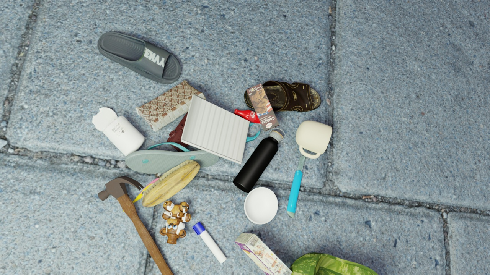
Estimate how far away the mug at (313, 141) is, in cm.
113.1
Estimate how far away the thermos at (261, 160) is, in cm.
109.5
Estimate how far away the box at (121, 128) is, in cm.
100.6
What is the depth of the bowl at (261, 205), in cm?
106.7
